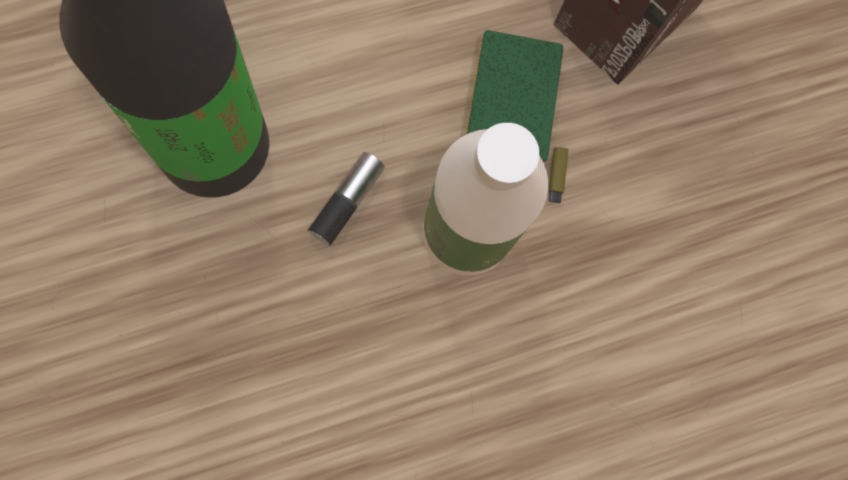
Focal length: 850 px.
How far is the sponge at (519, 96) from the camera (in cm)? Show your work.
Physical span: about 5.6 cm
Edge pixels: (473, 89), (555, 103)
Apparent span = sqrt((555 - 473)^2 + (103 - 89)^2) = 83 px
Depth = focal length * physical span / apparent span = 850 * 5.6 / 83 = 57.3 cm
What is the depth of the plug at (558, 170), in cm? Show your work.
Physical span: about 3.8 cm
Edge pixels: (554, 202), (561, 147)
Apparent span = sqrt((561 - 554)^2 + (202 - 147)^2) = 55 px
Depth = focal length * physical span / apparent span = 850 * 3.8 / 55 = 58.7 cm
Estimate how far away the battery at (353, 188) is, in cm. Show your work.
Physical span: about 6.6 cm
Edge pixels: (318, 239), (375, 158)
Apparent span = sqrt((375 - 318)^2 + (239 - 158)^2) = 99 px
Depth = focal length * physical span / apparent span = 850 * 6.6 / 99 = 56.7 cm
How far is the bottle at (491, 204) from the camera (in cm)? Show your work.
Physical span: about 5.8 cm
Edge pixels: (440, 163), (525, 231)
Apparent span = sqrt((525 - 440)^2 + (231 - 163)^2) = 109 px
Depth = focal length * physical span / apparent span = 850 * 5.8 / 109 = 45.2 cm
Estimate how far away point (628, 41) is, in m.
0.56
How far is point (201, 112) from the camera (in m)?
0.43
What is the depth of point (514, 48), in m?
0.58
